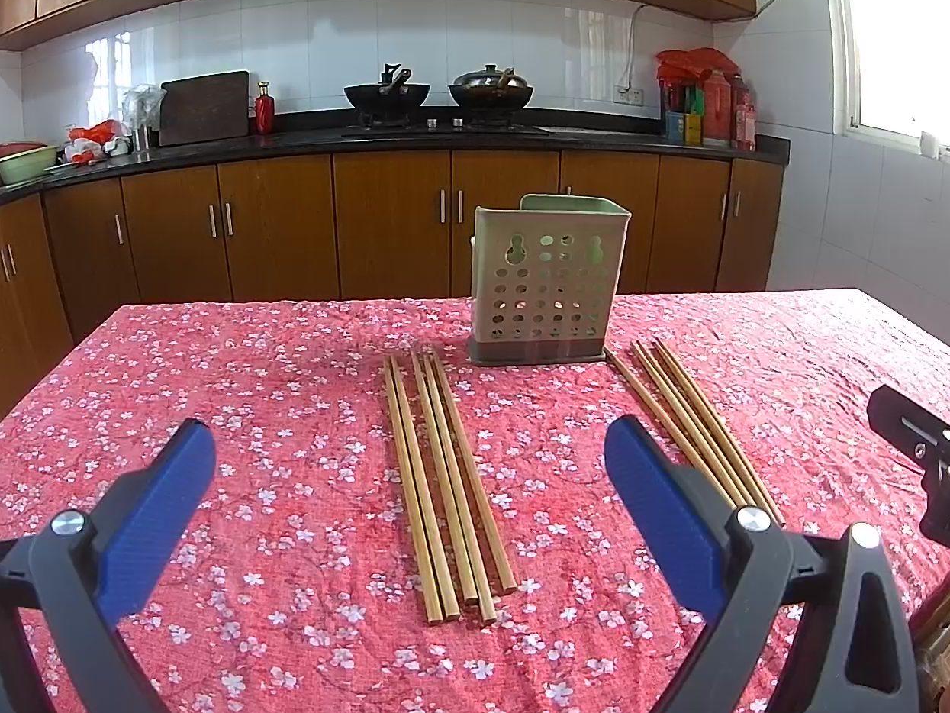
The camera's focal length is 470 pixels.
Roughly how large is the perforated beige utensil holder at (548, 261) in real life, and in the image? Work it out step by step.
Physical size ~ 15.3 cm
Edge pixels: (545, 362), (553, 195)
Apparent size = sqrt((553 - 545)**2 + (362 - 195)**2) = 167 px
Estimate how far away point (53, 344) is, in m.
1.38
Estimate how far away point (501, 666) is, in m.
0.16
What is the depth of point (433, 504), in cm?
26.1
